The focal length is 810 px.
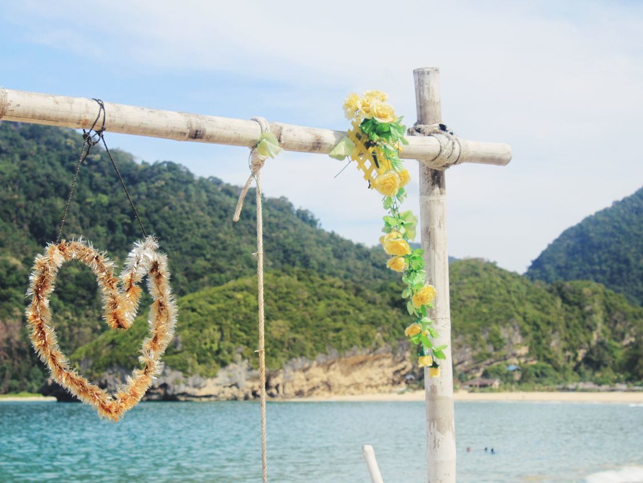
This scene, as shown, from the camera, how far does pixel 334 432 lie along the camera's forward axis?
3256 cm

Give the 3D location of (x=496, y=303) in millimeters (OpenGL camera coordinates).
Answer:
(12610, -4434, -58321)

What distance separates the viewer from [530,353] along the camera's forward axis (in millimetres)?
57390

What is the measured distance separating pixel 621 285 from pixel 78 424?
177 feet

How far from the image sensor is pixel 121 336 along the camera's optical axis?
4631 centimetres

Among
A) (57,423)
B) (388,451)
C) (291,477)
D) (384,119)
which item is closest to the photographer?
(384,119)

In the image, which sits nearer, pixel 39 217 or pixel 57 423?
pixel 57 423

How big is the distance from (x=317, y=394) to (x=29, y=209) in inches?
911

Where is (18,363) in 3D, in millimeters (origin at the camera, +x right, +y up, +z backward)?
(-17946, -7212, -48007)

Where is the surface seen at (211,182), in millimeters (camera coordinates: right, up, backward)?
(-9401, 5040, -69408)

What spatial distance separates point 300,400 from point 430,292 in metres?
45.1

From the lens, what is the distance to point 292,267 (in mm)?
55556

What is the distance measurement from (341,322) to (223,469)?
2794 centimetres

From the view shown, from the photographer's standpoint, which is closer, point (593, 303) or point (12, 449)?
point (12, 449)

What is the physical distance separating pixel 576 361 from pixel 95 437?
1508 inches

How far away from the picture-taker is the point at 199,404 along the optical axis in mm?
49914

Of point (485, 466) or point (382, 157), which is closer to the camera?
point (382, 157)

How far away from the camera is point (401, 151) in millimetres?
4052

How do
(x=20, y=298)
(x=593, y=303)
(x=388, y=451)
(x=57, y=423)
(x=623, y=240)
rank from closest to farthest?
(x=388, y=451) < (x=57, y=423) < (x=20, y=298) < (x=593, y=303) < (x=623, y=240)

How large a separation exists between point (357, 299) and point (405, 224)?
49239 millimetres

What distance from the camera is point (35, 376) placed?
4945cm

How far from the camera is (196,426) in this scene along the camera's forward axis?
3592 cm

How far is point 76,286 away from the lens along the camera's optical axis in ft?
162
